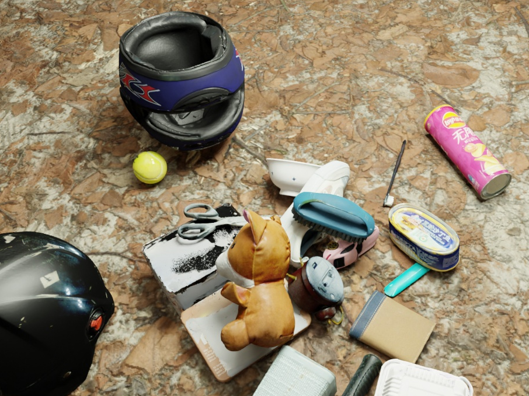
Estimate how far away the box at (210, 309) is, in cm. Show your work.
Opposite edges: (185, 206), (270, 351)
Real size across the line of sight ~ 27.8 cm
Size in pixels = sqrt((270 - 185)**2 + (351 - 206)**2) = 168 px
Focal length ~ 540 px
Distance = focal length * real size / size in pixels = 540 * 27.8 / 168 = 89.4 cm
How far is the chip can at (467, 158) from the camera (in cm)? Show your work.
Opposite edges: (433, 109), (501, 192)
Real size across the line of sight ~ 21.5 cm
Size in pixels = sqrt((501 - 433)**2 + (192 - 109)**2) = 107 px
Distance = focal length * real size / size in pixels = 540 * 21.5 / 107 = 108.5 cm
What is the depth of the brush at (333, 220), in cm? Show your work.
Opposite edges: (293, 201), (374, 229)
Real size across the line of sight ~ 14.2 cm
Size in pixels = sqrt((374 - 293)**2 + (229 - 201)**2) = 86 px
Distance = focal length * real size / size in pixels = 540 * 14.2 / 86 = 89.2 cm
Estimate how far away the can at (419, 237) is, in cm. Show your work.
Opposite edges: (389, 210), (458, 263)
Real size across the line of sight ~ 15.1 cm
Size in pixels = sqrt((458 - 389)**2 + (263 - 210)**2) = 87 px
Distance = focal length * real size / size in pixels = 540 * 15.1 / 87 = 93.7 cm
